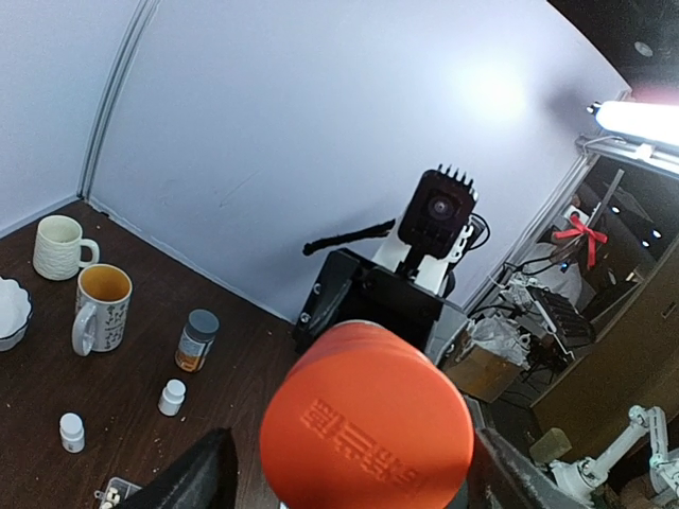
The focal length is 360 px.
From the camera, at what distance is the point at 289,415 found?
0.079 metres

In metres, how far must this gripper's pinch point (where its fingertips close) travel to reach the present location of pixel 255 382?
0.587

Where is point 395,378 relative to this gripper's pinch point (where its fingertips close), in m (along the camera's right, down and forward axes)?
(0.009, -0.027, -0.015)

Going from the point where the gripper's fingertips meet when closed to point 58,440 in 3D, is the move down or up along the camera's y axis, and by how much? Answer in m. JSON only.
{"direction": "down", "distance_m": 0.180}

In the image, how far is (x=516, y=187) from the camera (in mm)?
724

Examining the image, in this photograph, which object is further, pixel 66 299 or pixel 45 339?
pixel 66 299

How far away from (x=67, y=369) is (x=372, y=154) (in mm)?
691

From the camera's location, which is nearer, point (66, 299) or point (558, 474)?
point (66, 299)

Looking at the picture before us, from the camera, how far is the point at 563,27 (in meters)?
0.560

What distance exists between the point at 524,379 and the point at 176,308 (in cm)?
355.6

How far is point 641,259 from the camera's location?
2.940 m

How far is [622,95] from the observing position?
1.979ft

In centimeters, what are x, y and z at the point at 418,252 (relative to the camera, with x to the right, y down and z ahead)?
(4.7, -0.8, 23.9)

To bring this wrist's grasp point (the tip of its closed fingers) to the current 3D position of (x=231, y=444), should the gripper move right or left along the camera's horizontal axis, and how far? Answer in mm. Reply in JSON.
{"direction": "left", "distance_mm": 37}

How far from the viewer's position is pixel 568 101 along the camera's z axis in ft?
2.066

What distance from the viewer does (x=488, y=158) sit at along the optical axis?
2.310 feet

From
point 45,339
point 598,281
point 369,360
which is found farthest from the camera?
point 598,281

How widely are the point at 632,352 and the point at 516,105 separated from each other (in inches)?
98.93

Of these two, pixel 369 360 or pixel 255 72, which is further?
pixel 255 72

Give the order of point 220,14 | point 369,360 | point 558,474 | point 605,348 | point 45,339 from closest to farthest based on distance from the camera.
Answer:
point 369,360 → point 45,339 → point 220,14 → point 558,474 → point 605,348

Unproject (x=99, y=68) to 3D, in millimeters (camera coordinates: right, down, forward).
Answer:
(-564, -444, 584)

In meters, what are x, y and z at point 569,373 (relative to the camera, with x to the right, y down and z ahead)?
(1.895, 0.935, 2.586)

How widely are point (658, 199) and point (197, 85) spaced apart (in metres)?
4.508

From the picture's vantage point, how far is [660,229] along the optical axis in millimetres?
2891

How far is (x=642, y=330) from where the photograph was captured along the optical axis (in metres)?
2.083

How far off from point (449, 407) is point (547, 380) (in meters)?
4.229

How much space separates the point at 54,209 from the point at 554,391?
341.9 centimetres
